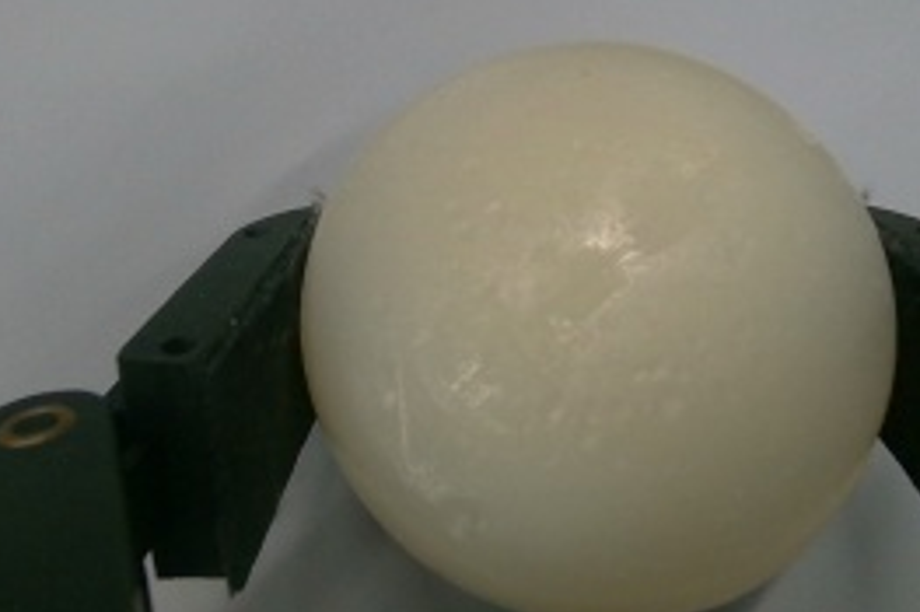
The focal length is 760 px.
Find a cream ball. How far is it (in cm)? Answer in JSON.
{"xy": [599, 306], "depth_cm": 6.8}
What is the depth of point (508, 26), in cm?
13.7
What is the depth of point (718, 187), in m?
0.073
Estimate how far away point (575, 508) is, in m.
0.064
